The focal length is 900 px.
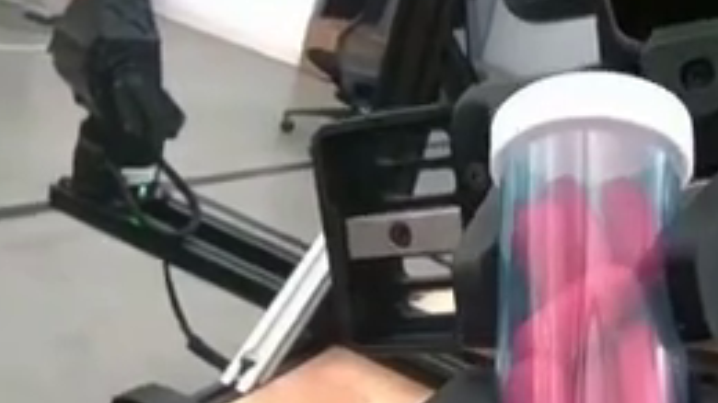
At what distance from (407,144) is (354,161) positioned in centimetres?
1.4

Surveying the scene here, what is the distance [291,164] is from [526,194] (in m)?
3.648

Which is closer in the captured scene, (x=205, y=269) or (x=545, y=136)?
(x=545, y=136)

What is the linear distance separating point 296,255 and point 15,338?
5.321 feet

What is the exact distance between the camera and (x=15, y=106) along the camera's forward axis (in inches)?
144.04

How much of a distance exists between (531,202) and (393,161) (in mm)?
107

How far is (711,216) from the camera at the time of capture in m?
0.103

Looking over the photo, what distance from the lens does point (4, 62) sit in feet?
13.736

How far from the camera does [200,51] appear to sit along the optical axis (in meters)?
5.279

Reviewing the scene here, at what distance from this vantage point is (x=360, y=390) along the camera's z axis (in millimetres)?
582

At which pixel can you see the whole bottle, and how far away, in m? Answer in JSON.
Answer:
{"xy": [589, 387], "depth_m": 0.093}

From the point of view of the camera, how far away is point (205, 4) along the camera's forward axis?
18.046 feet

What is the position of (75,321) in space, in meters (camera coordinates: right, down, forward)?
(-0.663, 0.293, 2.269)

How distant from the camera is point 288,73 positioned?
525.9cm

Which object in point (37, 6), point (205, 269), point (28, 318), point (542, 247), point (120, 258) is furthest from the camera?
point (37, 6)

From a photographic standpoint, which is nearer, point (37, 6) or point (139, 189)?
point (139, 189)

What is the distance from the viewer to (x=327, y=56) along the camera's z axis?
4.981m

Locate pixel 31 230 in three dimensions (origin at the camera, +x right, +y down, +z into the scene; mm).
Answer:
(-898, 88, 2691)
